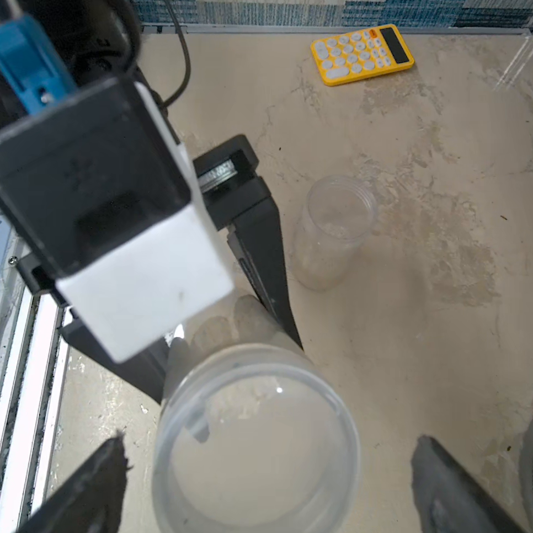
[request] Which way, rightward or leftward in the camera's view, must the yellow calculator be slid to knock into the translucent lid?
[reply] Leftward.
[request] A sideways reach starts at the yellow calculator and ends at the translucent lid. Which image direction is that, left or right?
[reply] Left.
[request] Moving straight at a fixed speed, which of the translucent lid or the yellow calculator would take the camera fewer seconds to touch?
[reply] The translucent lid.
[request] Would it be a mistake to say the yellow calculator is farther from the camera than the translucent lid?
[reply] No.
